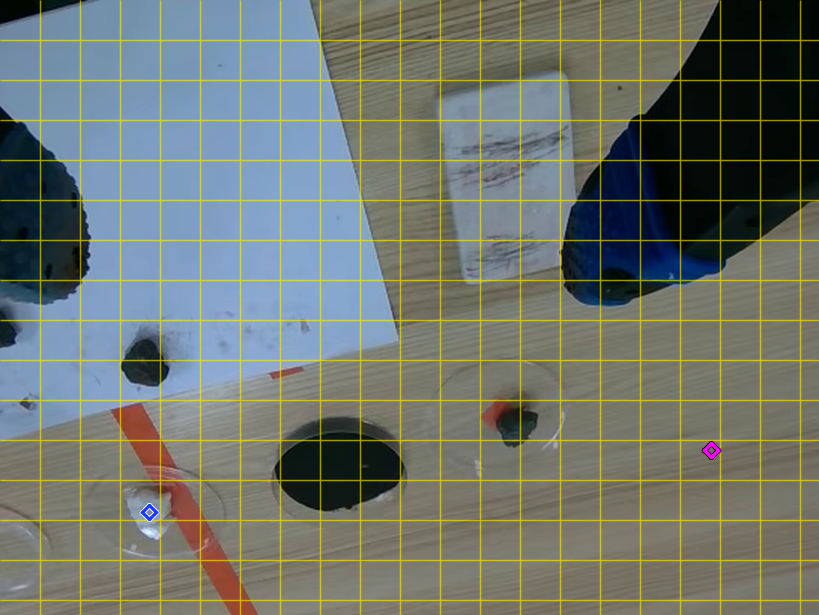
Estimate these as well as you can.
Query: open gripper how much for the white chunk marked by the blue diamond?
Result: roughly 0.026 m
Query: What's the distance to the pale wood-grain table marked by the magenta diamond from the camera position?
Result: roughly 0.406 m
